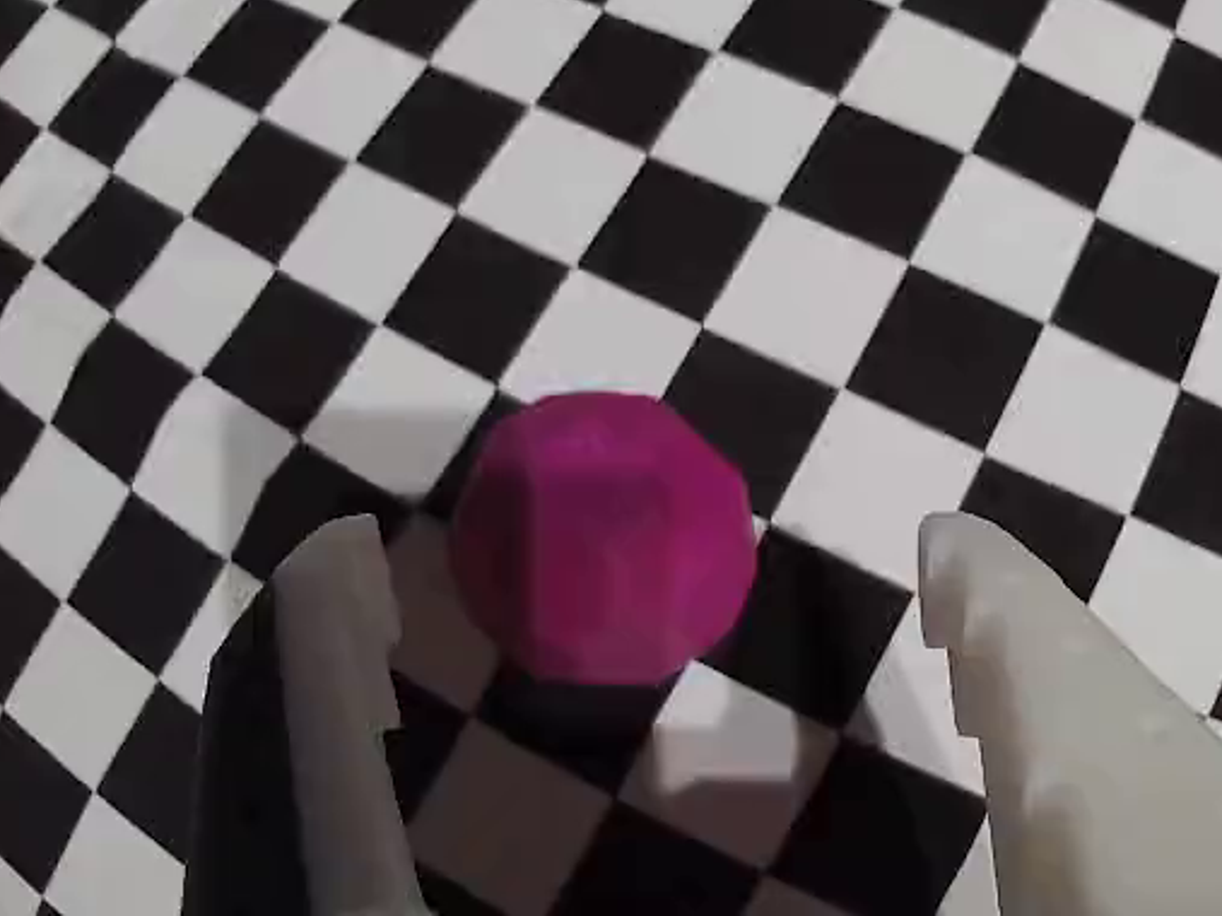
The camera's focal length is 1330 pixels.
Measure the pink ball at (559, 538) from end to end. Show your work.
Real size ≈ 3.3 cm
Edges: (451, 538), (753, 538)
Size in pixels = 753 - 451 = 302 px
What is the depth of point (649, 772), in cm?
14.9
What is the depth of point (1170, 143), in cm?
19.1
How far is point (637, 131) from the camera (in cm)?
18.9
